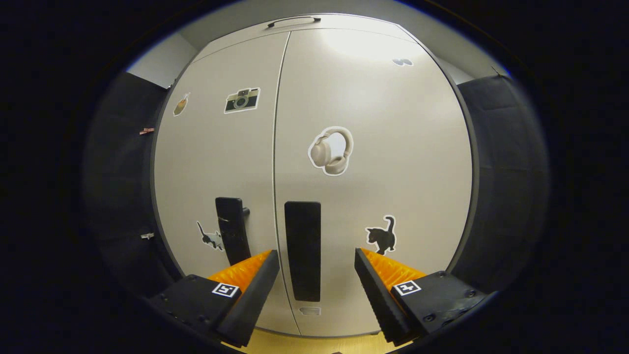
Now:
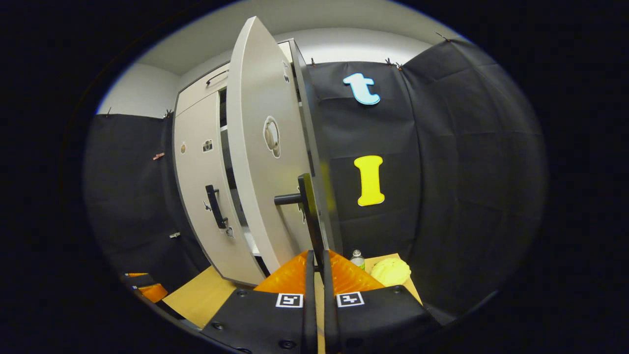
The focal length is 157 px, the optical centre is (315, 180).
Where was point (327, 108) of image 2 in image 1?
hidden
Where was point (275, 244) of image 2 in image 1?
moved
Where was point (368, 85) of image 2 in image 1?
hidden
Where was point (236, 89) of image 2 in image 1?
moved
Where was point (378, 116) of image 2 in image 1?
hidden
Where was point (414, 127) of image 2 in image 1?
hidden
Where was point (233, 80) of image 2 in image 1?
moved
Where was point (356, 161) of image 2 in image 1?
hidden
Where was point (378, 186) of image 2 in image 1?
hidden
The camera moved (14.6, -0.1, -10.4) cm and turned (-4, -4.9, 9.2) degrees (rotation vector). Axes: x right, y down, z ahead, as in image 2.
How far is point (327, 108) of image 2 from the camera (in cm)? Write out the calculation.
Same point in image 1: hidden, so can't triangulate
Estimated depth ≈ 69.3 cm
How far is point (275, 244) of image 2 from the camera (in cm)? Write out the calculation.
Same point in image 1: it moved, so can't triangulate
Estimated depth ≈ 12.0 cm
